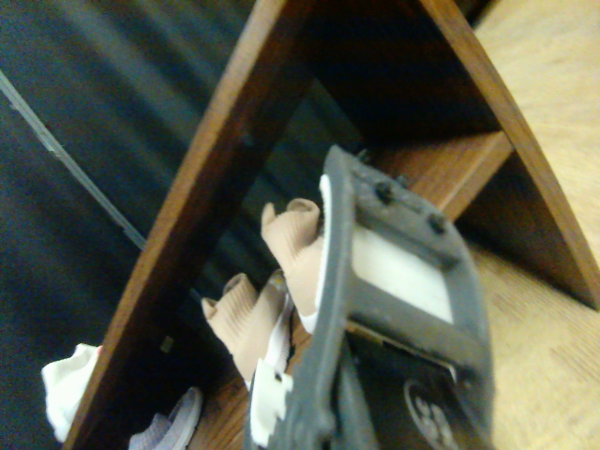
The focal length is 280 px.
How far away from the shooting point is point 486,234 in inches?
10.38
